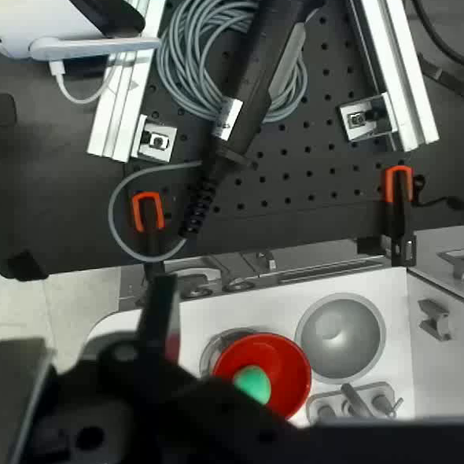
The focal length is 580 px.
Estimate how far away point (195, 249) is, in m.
0.62
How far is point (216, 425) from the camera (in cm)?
8.7
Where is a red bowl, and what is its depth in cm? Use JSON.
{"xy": [263, 350], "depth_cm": 95.4}
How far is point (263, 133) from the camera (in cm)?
60.4
